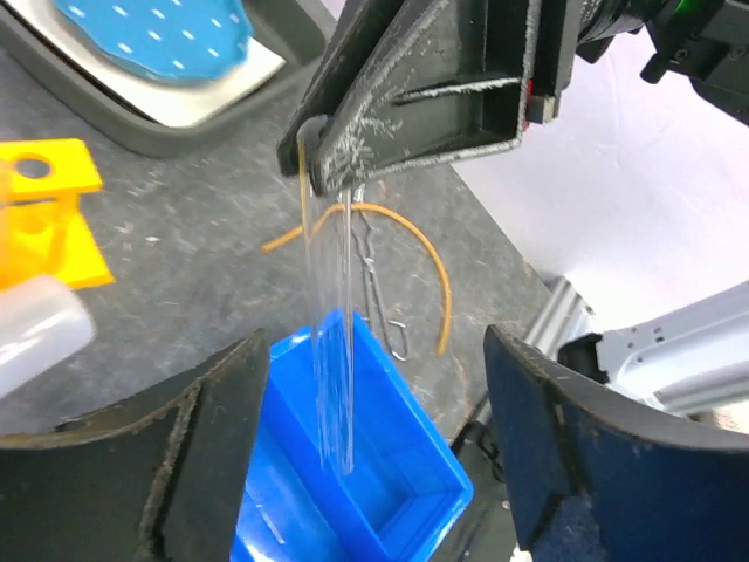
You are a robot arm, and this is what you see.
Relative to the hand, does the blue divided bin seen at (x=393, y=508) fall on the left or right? right
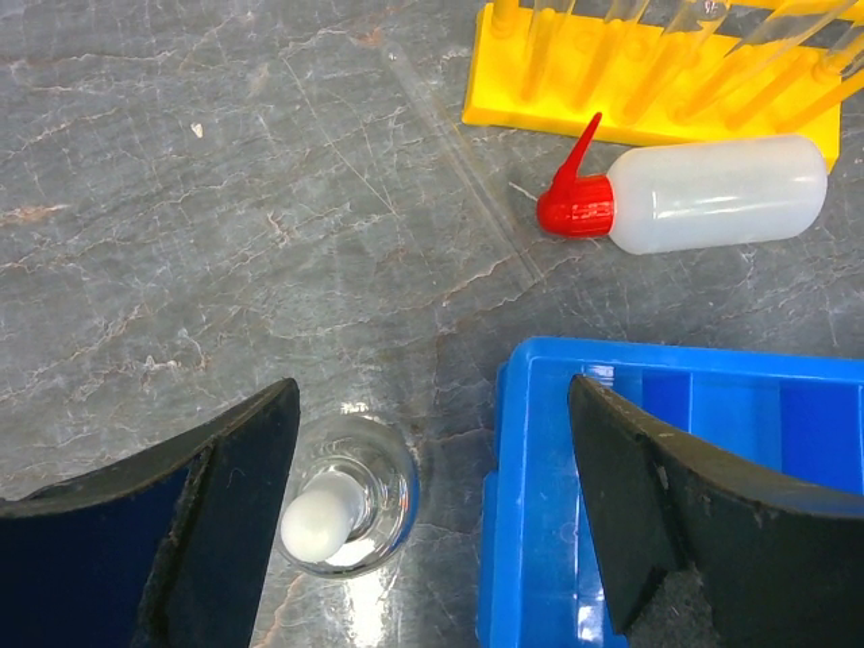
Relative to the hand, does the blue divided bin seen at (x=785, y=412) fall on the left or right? right
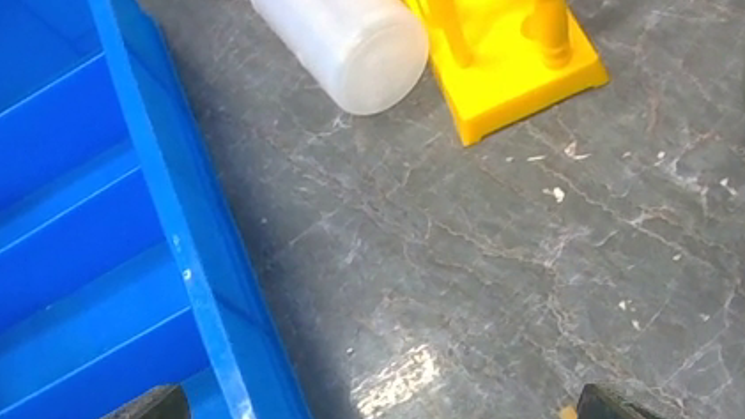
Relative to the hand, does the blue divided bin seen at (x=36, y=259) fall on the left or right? left
